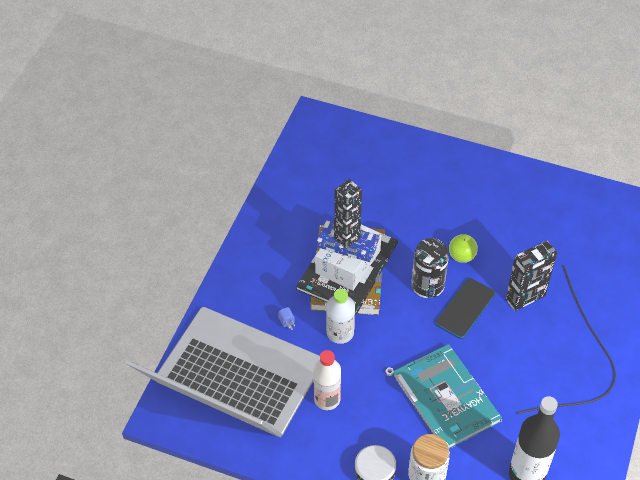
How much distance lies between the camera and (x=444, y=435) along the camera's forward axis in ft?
7.929

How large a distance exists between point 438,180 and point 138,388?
1.244m

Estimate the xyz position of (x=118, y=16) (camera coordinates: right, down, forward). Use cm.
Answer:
(-79.5, -88.2, 453.4)

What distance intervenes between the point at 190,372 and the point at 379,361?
41.7cm

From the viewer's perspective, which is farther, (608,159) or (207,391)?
(608,159)

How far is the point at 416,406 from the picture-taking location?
2.469 m

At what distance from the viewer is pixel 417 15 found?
4.528 m

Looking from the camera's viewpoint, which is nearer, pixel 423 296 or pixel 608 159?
pixel 423 296

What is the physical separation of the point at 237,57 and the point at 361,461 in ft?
7.769

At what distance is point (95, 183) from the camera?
402.2 centimetres

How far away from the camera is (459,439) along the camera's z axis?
2.411 m

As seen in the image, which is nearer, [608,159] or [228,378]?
[228,378]

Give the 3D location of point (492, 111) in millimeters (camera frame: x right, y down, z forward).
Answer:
(633, -472, 4218)

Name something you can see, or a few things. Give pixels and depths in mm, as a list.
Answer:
- can (375, 464): 2360 mm

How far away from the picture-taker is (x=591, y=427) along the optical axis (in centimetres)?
244.7

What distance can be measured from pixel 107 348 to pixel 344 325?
132.7 cm

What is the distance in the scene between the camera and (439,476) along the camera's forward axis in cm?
231.3

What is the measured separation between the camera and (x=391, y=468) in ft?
7.724
